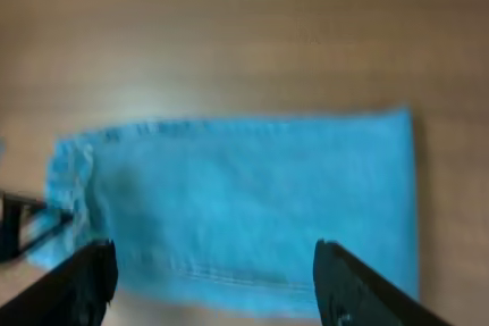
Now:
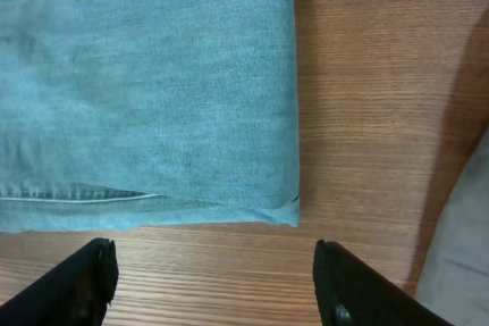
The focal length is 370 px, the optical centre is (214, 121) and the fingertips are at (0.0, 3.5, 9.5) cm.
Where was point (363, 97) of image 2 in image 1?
[467, 241]
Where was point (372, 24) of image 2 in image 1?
[472, 187]
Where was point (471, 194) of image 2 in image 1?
out of view
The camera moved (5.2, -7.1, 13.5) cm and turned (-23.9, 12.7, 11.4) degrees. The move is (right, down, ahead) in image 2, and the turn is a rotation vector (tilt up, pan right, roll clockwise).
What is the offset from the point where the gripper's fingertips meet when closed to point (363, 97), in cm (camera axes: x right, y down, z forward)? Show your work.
Same point in image 1: (467, 241)
Lens distortion: small
Corrected for the turn = (467, 241) rotated by (23.9, -12.7, -11.4) degrees = (359, 41)
Parallax in y = 41 − 97 = -56 px
Pixels from centre = 41 − 121 = -80 px
Depth = (focal length × move down − pixels from centre × move ahead) ÷ parallax = (370 × (-7.1) − (-80) × 13.5) ÷ (-56) = (-2627 − (-1080)) ÷ (-56) = -1547 ÷ (-56) = 27.6 cm
Right of the camera = (x − centre x) × depth ÷ focal length = (363 − 214) × 27.6 ÷ 370 = 11.1 cm
Down from the camera = (y − centre y) × depth ÷ focal length = (97 − 121) × 27.6 ÷ 370 = -1.8 cm
From the fingertips = (right, down, depth) − fingertips = (11.1, -1.8, 27.6) − (0.0, 3.5, 9.5) = (11.1, -5.3, 18.1) cm
Between the fingers? no
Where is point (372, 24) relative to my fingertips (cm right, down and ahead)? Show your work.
Same point in image 1: (472, 187)
Lens distortion: small
Corrected for the turn = (472, 187) rotated by (23.9, -12.7, -11.4) degrees = (364, -9)
Parallax in y = -9 − 24 = -33 px
Pixels from centre = -9 − 121 = -130 px
Depth = (focal length × move down − pixels from centre × move ahead) ÷ parallax = (370 × (-7.1) − (-130) × 13.5) ÷ (-33) = (-2627 − (-1755)) ÷ (-33) = -872 ÷ (-33) = 26.4 cm
Right of the camera = (x − centre x) × depth ÷ focal length = (372 − 214) × 26.4 ÷ 370 = 11.3 cm
Down from the camera = (y − centre y) × depth ÷ focal length = (24 − 121) × 26.4 ÷ 370 = -6.9 cm
From the fingertips = (right, down, depth) − fingertips = (11.3, -6.9, 26.4) − (0.0, 3.5, 9.5) = (11.3, -10.4, 16.9) cm
Between the fingers? no
